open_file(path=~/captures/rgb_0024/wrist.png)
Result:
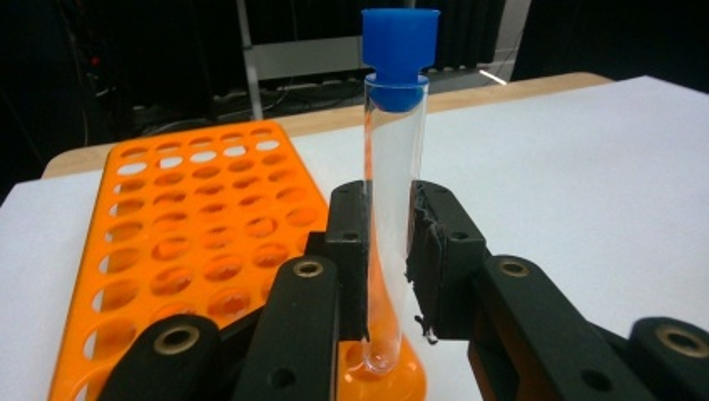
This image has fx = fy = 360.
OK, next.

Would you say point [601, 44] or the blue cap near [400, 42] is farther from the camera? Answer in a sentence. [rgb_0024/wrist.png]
Checking point [601, 44] against the blue cap near [400, 42], the farther from the camera turns out to be point [601, 44].

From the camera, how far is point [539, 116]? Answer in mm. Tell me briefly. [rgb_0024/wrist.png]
The depth of point [539, 116] is 431 mm.

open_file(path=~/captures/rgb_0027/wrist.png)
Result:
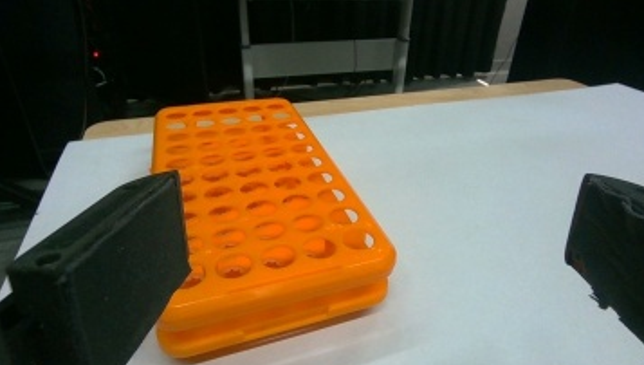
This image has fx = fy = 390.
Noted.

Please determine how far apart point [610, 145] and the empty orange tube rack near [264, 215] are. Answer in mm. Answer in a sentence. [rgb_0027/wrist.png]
As the crow flies, point [610, 145] to the empty orange tube rack near [264, 215] is 423 mm.

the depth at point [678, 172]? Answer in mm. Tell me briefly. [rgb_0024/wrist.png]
The distance from the camera to point [678, 172] is 334 mm.

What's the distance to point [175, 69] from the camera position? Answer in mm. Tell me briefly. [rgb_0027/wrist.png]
The camera sees point [175, 69] at a depth of 1678 mm.

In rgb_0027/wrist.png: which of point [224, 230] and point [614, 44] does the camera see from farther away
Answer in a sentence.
Between point [614, 44] and point [224, 230], the one that lies farther from the camera is point [614, 44].

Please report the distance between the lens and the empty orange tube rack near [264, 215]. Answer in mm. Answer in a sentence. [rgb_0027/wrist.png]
The camera sees the empty orange tube rack near [264, 215] at a depth of 237 mm.

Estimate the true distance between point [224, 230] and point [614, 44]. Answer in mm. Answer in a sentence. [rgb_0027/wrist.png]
A straight line from point [224, 230] to point [614, 44] would be 1404 mm long.

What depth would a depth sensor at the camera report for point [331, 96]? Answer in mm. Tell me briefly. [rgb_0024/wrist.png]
Point [331, 96] appears at a camera distance of 2088 mm.

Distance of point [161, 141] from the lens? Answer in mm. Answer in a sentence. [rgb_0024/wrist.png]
Seen from the camera, point [161, 141] lies at a depth of 269 mm.

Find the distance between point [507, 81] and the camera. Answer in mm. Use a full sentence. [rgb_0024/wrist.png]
The distance from the camera to point [507, 81] comes out to 2373 mm.

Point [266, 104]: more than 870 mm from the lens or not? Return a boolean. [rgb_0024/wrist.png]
True

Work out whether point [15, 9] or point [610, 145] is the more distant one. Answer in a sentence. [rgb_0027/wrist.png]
Comparing how far point [15, 9] and point [610, 145] are from the camera, the farther is point [15, 9].

